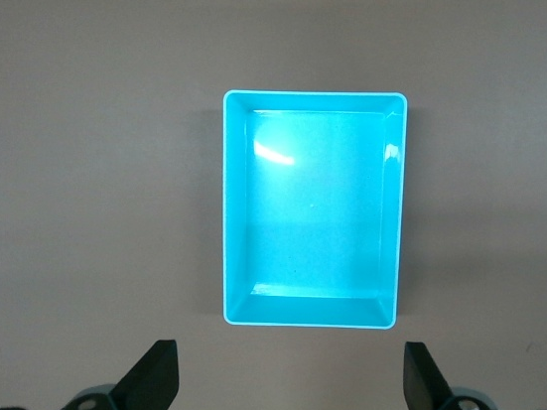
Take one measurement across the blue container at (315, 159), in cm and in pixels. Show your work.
Real span ≈ 32.4 cm
Opposite edges: (310, 325), (315, 92)
Span in pixels = √((315 - 310)² + (325 - 92)²) = 233 px
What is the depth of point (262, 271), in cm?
63.6
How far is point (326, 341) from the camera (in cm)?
64.8
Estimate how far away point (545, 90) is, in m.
0.594
